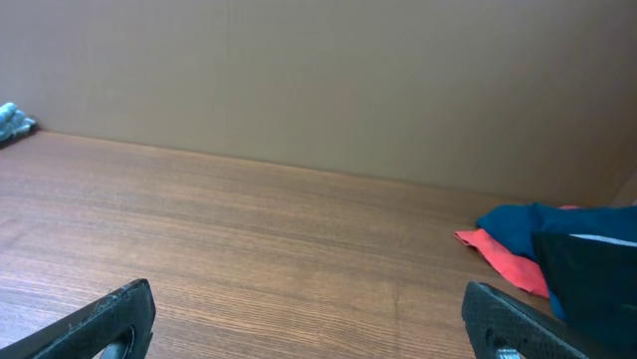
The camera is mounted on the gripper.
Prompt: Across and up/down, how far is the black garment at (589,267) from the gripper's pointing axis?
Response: 0.296 metres to the right / 0.161 metres down.

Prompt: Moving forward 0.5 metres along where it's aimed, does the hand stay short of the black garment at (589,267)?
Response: Nope.

